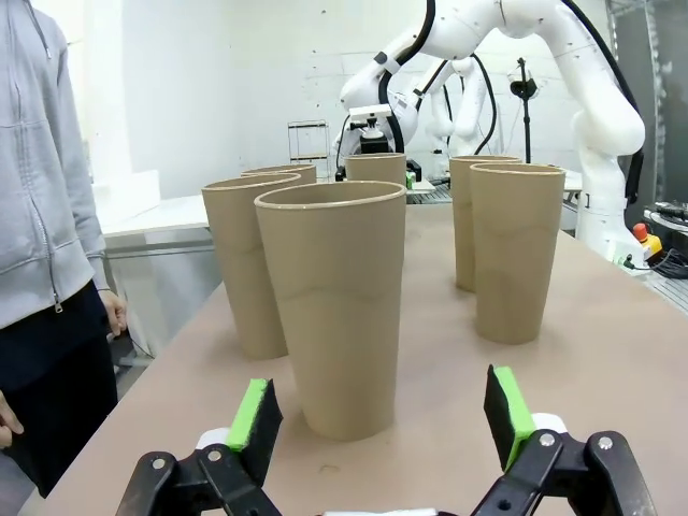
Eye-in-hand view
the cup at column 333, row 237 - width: 6.9 cm
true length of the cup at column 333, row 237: 17.1 cm
